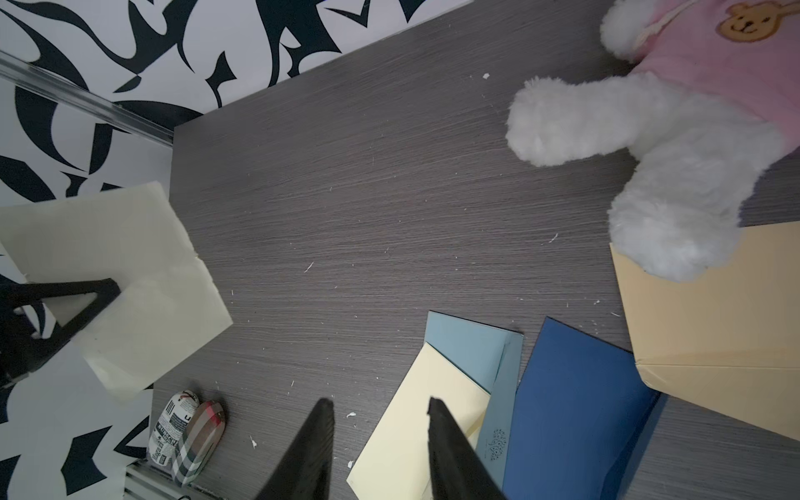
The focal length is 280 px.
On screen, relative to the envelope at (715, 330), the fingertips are lower.
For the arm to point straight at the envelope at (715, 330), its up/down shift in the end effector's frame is 7.3 cm down.
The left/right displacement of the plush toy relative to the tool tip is 23.0 cm to the right.
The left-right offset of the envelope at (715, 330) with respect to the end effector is 27.9 cm to the right.
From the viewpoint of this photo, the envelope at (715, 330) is 23.7 cm away.
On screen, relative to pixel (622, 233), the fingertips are lower.
